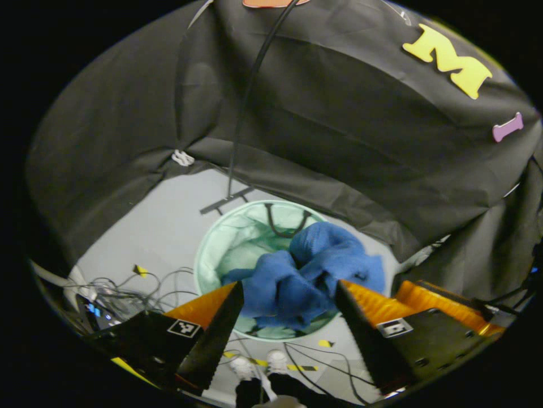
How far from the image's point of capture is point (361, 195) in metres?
0.85

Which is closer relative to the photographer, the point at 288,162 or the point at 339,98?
the point at 339,98

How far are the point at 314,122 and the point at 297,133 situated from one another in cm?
9.6

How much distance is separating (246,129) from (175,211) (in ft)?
1.85

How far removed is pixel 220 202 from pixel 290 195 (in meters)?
0.37

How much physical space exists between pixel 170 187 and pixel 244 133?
1.665 feet

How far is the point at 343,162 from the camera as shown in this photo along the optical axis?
0.72 meters

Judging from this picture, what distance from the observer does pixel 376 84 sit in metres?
0.38

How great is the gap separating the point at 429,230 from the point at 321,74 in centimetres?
104.9

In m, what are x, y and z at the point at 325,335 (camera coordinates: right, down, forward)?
(0.224, 0.676, 0.587)

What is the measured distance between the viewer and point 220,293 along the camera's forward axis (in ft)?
0.44

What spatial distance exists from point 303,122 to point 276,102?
142 millimetres

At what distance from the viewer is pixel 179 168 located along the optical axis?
2.992 ft

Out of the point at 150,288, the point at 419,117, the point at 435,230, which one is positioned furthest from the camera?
the point at 435,230

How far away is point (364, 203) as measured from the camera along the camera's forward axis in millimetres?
864

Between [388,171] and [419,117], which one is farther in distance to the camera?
[388,171]

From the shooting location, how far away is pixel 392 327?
0.06 m

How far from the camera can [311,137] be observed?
68.3 centimetres

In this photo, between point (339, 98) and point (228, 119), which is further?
point (228, 119)

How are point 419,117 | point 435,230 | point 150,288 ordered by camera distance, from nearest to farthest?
point 419,117 → point 150,288 → point 435,230

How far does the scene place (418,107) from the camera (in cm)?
36.6

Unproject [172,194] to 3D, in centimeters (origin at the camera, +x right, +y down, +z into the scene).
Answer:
(-52.9, -5.8, 85.7)

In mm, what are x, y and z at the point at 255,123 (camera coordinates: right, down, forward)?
(-79, -402, 731)
